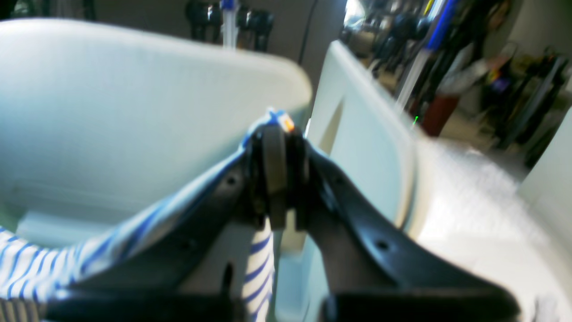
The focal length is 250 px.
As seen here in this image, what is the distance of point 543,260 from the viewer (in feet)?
2.542

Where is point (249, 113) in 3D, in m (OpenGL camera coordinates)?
(-0.064, 0.082, -0.419)

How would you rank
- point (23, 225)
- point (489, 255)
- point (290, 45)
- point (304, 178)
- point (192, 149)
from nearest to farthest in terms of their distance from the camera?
point (304, 178)
point (192, 149)
point (23, 225)
point (489, 255)
point (290, 45)

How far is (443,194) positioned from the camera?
0.991 meters

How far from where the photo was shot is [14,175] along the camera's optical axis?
53.6 centimetres

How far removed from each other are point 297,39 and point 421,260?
111.3cm

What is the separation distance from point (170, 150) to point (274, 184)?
0.432 m

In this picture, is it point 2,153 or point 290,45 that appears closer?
point 2,153

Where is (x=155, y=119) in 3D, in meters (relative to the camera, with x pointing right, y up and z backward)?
(-0.233, 0.074, -0.436)

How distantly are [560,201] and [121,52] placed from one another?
139.8cm

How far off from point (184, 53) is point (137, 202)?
14.02 inches

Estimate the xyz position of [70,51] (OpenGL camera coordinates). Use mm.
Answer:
(-343, 174, -384)

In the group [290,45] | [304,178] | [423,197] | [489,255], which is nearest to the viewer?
[304,178]

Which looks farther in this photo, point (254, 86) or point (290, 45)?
point (290, 45)

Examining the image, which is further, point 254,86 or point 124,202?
point 124,202

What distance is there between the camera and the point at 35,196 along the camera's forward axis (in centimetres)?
56.6

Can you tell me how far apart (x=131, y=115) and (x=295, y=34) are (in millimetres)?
801

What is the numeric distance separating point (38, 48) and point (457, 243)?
3.684 ft

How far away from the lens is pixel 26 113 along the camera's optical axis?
0.443 m

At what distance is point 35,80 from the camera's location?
40.7 cm

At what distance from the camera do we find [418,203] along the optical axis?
0.681ft

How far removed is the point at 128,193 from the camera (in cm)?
54.0

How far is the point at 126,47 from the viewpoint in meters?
0.379
